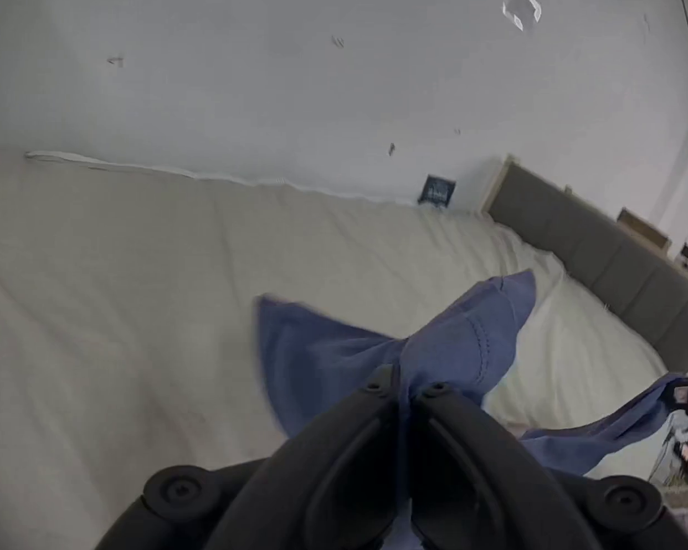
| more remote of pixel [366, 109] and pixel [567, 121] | Pixel [567, 121] |
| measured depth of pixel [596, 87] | 47.6 inches |
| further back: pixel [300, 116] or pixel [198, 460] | Pixel [300, 116] |
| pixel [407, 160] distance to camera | 45.1 inches |
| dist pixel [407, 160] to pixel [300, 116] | 18.3 inches |
